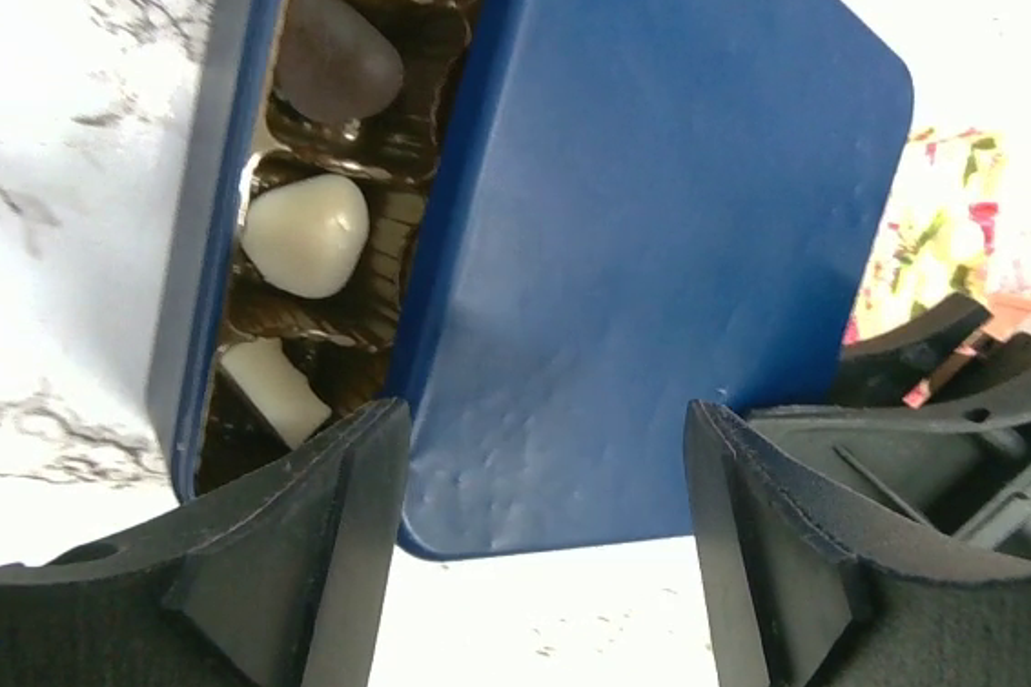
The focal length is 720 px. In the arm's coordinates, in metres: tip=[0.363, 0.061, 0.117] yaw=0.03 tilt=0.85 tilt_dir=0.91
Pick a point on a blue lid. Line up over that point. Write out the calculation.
Blue lid: pixel (674, 137)
Going straight down, the gripper lands at: (489, 386)
Gap right in the picture ≈ 0.051 m
Gap up in the picture ≈ 0.057 m
Picture right, in the arm's axes = (cos(yaw), sin(yaw)) = (cos(0.03), sin(0.03)) = (1.000, 0.030)
Picture up, in the arm's axes = (-sin(yaw), cos(yaw)) = (-0.030, 1.000)
Move = gap right × picture right + gap up × picture up = 0.051 × (1.000, 0.030) + 0.057 × (-0.030, 1.000) = (0.049, 0.059) m
New position = tip + move = (0.363, 0.061) + (0.049, 0.059) = (0.412, 0.120) m
Length of the move = √(0.049² + 0.059²) = 0.077 m
Already lined up (within 0.02 m)? 0.077 ≥ 0.02, so no
